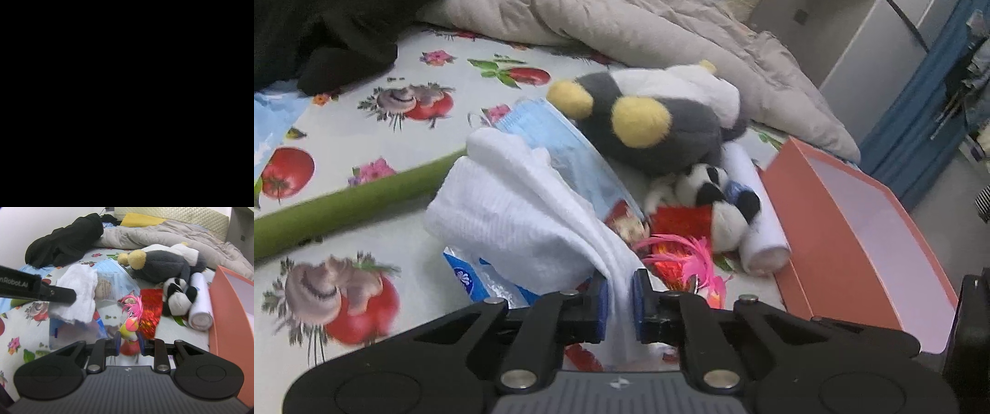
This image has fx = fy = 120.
[INFO] closer one (the point at column 180, row 312, the small yellow-and-pink feather toy seen at column 129, row 328): the small yellow-and-pink feather toy seen at column 129, row 328
[INFO] depth at the point at column 47, row 272: 429 mm
[INFO] nearer item, the white cylinder seen at column 199, row 302 vs the point at column 185, row 353: the point at column 185, row 353
[INFO] camera range to the point at column 195, row 244: 466 mm
[INFO] the point at column 181, row 291 or the point at column 220, row 312 in front: the point at column 220, row 312
